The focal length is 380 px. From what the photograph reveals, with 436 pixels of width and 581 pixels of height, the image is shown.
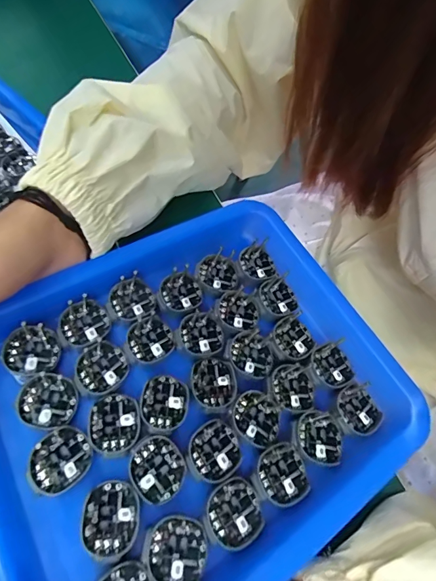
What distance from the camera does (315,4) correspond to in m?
0.157

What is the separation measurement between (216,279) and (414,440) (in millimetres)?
136

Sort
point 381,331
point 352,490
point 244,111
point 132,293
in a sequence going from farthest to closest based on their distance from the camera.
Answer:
point 381,331, point 244,111, point 132,293, point 352,490

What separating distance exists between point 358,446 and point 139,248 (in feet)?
0.532

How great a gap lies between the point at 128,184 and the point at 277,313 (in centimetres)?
12.3

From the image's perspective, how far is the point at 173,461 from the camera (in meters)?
0.205

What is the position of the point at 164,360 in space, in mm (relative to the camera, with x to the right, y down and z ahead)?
(-30, 38, 222)

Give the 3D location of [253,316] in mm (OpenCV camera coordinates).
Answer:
(22, 14, 246)

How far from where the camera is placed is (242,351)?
0.236 meters

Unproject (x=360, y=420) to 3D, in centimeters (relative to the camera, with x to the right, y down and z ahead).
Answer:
(7.9, 7.0, 23.5)

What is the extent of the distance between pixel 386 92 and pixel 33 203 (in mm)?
188

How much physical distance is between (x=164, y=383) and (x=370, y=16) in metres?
0.207

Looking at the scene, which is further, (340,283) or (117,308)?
(340,283)

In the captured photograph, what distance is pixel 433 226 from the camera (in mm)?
232

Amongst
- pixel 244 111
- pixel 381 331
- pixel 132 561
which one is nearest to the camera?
pixel 132 561

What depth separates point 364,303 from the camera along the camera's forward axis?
36.5 cm

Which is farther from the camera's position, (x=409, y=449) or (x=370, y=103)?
(x=409, y=449)

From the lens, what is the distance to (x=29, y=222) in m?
0.179

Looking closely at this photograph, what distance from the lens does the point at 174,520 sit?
196mm

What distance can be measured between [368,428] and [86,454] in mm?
151

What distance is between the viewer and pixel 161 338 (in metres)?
0.228

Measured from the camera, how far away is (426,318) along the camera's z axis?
0.335 meters

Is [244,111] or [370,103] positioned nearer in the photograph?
[370,103]
